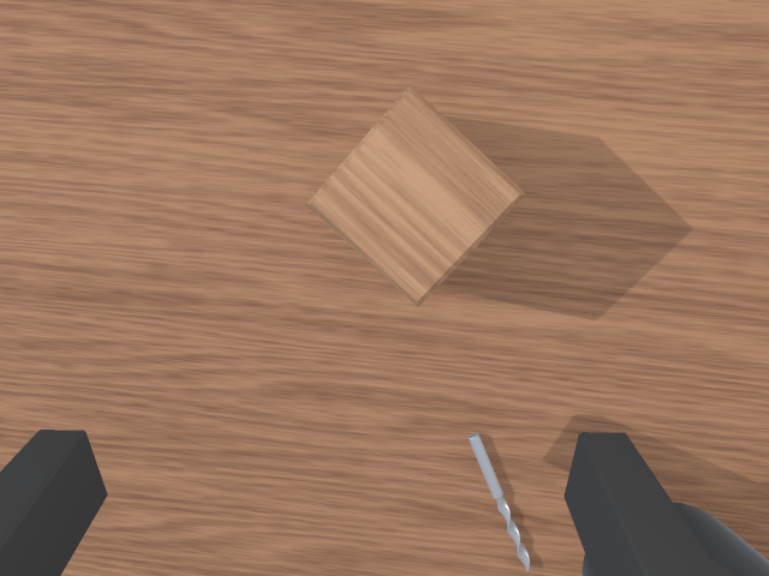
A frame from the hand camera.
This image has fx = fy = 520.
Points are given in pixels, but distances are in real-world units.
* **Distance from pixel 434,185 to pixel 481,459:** 104 mm
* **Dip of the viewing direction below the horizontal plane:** 80 degrees
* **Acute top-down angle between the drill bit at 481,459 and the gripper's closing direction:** 67 degrees
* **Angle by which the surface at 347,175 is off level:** 1 degree
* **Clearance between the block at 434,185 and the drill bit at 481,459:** 58 mm
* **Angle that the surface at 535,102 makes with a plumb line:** 90 degrees
